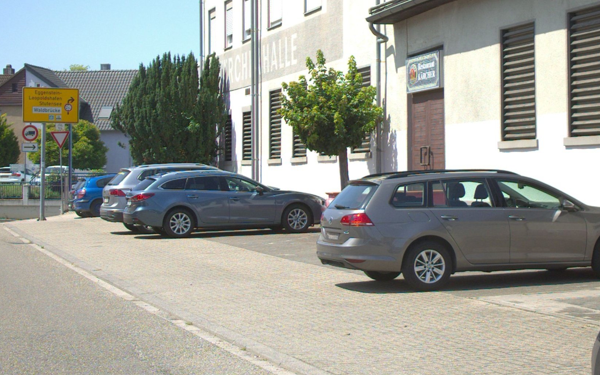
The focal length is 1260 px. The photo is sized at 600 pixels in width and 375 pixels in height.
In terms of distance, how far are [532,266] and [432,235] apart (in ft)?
4.82

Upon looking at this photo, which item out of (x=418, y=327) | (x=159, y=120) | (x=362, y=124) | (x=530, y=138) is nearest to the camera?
(x=418, y=327)

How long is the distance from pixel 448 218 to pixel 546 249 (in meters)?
1.40

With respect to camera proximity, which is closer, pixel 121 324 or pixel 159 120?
pixel 121 324

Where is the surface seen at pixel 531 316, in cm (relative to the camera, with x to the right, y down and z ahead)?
(238, 132, 1296)

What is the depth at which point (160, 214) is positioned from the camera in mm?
27995

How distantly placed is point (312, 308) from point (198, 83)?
27684mm

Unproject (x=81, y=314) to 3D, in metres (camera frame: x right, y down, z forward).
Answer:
(-2.37, 1.38, 13.70)

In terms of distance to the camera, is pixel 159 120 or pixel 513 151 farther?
pixel 159 120

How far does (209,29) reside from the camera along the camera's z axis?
149 ft

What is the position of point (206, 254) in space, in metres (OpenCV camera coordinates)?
(-1.65, 1.19, 22.31)

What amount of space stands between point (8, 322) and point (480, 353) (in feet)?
16.7

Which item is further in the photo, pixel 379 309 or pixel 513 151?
pixel 513 151

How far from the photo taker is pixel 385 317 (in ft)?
42.9

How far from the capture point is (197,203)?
92.7 ft

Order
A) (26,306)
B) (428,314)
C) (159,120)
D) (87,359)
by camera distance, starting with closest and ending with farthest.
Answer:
(87,359)
(428,314)
(26,306)
(159,120)

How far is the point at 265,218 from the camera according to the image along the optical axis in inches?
1131

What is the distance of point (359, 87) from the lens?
2833 centimetres

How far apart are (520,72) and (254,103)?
18.5 meters

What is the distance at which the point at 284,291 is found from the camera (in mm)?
15817

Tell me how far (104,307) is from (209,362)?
13.9 feet

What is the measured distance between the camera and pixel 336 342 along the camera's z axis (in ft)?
37.2

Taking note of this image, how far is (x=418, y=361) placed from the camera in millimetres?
10231
